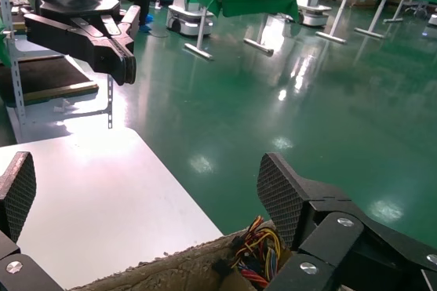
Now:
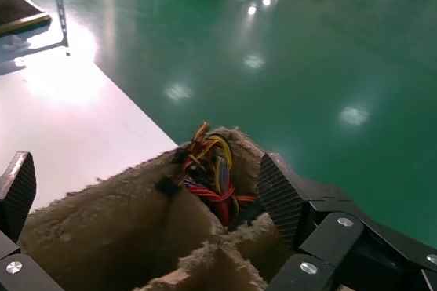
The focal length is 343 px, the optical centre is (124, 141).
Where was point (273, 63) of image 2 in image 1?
[301, 148]
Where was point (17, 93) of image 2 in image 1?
[70, 156]
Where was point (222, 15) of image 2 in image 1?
[254, 98]
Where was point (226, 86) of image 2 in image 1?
[255, 167]
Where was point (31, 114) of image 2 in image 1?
[82, 177]
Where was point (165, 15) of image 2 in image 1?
[199, 92]
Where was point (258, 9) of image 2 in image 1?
[288, 96]
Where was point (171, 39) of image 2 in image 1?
[204, 115]
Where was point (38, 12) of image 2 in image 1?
[88, 80]
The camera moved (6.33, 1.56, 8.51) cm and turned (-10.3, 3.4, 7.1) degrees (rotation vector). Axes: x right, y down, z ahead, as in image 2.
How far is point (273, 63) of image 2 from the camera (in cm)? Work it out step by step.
In image 1: (301, 148)
Lens distortion: small
Without the rotation = (301, 148) rotated by (10.3, -3.4, -7.1) degrees = (275, 66)
Parallax in y = 66 − 63 = 3 px, too small to triangulate
Estimated depth ≈ 234.9 cm
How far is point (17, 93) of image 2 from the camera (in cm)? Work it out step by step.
In image 1: (70, 156)
Lens distortion: small
Without the rotation = (70, 156) rotated by (10.3, -3.4, -7.1) degrees = (47, 102)
Parallax in x = 47 − 17 = 30 px
Pixels from centre = 47 − 124 = -77 px
Depth = (focal length × move right − pixels from centre × move ahead) / parallax = (343 × 6.33 − (-77) × 8.51) / 30 = (2171.19 − (-655.27)) / 30 = 2826.46 / 30 = 94.2 cm
